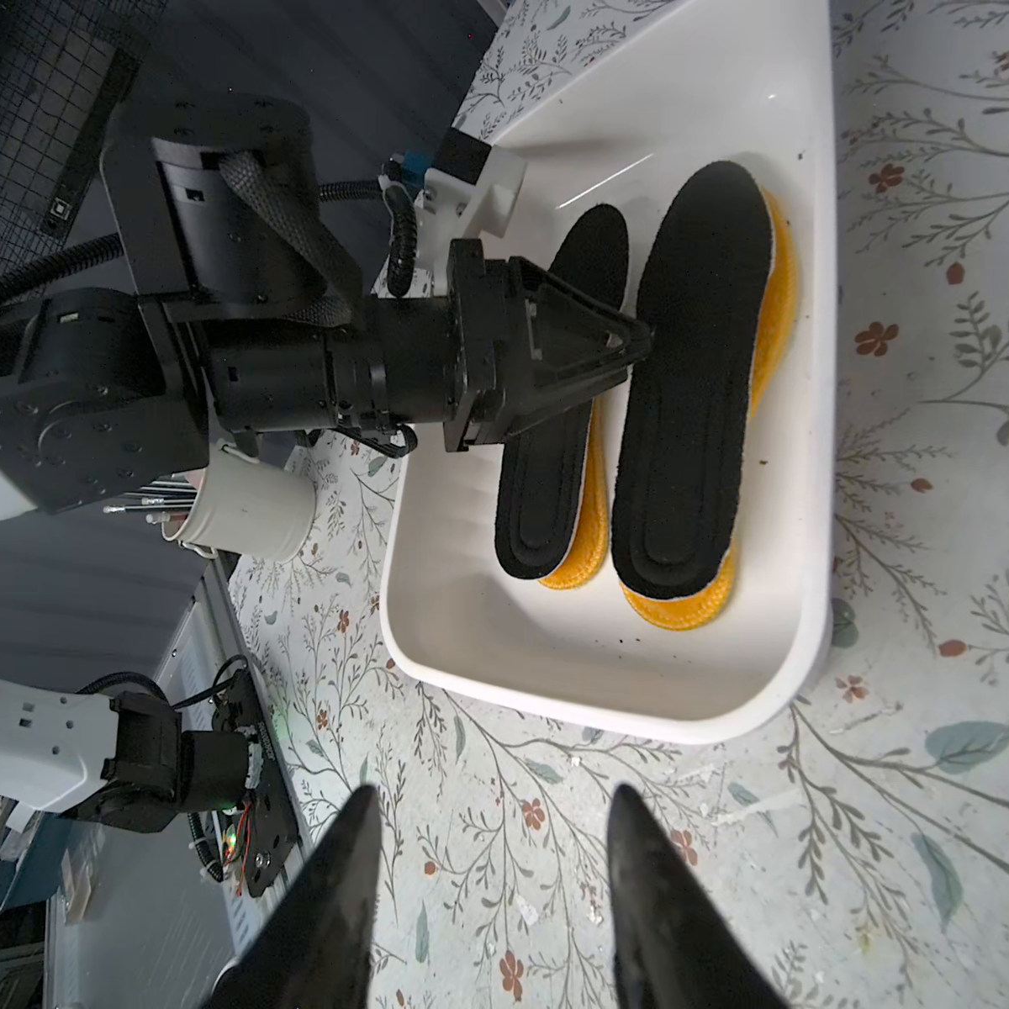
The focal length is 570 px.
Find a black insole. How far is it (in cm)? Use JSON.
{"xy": [705, 278], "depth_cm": 30.3}
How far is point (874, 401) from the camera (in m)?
0.254
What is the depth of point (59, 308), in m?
0.220
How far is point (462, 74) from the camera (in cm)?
64.4
